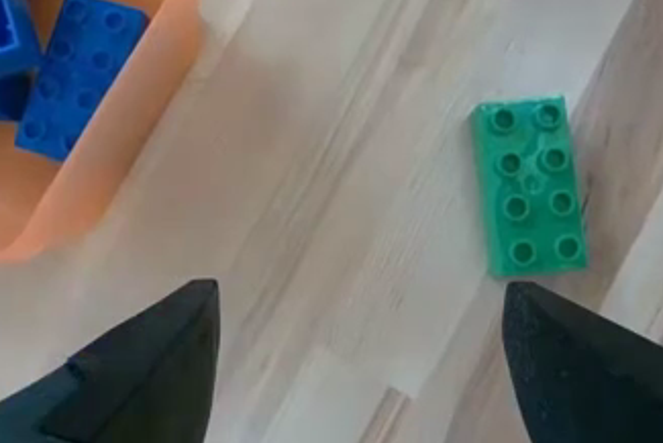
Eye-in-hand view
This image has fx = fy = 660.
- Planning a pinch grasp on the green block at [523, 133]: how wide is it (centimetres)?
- 3.3 cm
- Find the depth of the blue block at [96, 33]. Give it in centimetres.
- 24.9 cm
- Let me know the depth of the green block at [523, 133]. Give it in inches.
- 9.4 in
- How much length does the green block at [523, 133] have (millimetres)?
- 61 mm
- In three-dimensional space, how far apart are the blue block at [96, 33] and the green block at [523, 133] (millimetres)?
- 163 mm
